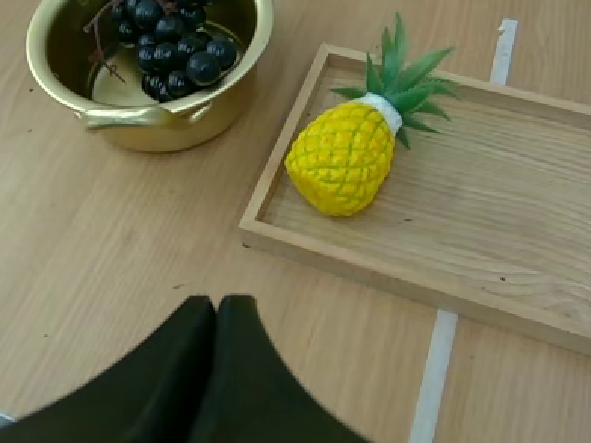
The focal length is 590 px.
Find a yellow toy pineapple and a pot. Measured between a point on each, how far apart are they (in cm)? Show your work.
Yellow toy pineapple: at (339, 157), depth ~ 33.0 cm
Pot: at (111, 108), depth ~ 33.8 cm
Difference in the image plane ~ 13.3 cm
Depth difference = 33.8 - 33.0 = 0.8 cm
Total distance = sqrt(difference in the image plane**2 + depth difference**2) = sqrt(13.3**2 + 0.8**2) = 13.3 cm
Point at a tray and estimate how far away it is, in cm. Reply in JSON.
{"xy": [547, 221], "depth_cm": 36.3}
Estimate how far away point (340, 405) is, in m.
0.32
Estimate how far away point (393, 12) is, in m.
0.48
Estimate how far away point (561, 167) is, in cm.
38.3
